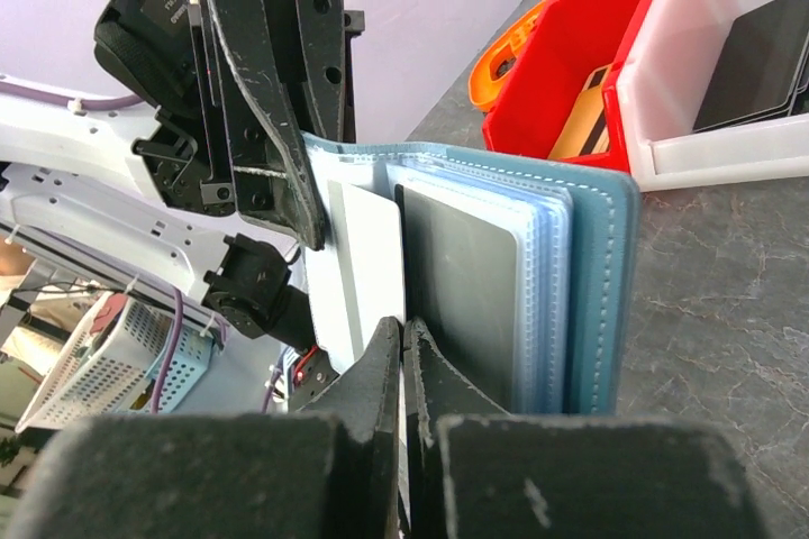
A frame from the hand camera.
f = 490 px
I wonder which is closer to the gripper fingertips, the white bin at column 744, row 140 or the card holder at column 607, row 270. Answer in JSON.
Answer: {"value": "card holder"}
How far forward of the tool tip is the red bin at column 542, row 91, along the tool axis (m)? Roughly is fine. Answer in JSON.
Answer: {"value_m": 0.29}
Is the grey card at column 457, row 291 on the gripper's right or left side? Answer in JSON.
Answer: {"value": "right"}
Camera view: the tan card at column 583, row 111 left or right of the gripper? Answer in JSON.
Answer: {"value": "right"}
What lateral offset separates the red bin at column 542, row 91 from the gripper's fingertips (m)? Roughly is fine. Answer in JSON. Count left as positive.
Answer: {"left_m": -0.11}
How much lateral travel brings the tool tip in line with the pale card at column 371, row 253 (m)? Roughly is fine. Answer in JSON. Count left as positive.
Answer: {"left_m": 0.01}
